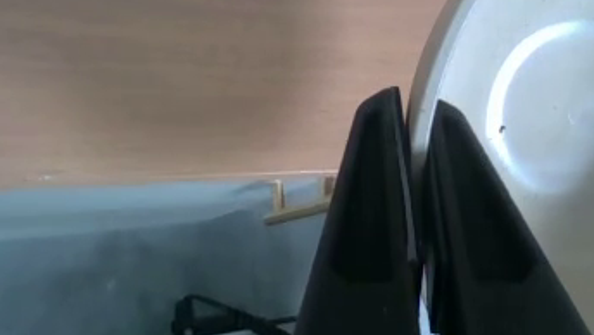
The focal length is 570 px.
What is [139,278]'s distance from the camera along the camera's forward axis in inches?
38.72

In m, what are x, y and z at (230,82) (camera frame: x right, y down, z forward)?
(-0.030, -0.040, 0.267)

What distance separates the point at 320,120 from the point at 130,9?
0.101 m

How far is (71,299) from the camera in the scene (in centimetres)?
93.9

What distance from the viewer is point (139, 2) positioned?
0.252 meters

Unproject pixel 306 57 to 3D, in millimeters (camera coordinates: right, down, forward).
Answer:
(6, -56, 284)

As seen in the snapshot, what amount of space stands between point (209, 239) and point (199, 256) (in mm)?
35

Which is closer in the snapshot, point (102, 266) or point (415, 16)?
point (415, 16)

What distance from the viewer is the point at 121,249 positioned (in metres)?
0.981

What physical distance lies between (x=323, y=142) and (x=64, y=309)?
784 mm

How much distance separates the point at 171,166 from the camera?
0.830 ft

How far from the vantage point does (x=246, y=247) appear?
106.4 cm

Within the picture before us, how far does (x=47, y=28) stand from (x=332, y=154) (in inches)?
5.35

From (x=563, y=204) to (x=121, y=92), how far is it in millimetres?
181

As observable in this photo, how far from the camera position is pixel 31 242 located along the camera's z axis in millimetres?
931

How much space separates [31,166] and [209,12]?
3.93 inches

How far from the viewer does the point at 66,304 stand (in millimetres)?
937

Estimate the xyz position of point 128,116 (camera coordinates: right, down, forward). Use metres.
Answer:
(-0.070, -0.022, 0.247)

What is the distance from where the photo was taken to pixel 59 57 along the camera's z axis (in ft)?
0.780
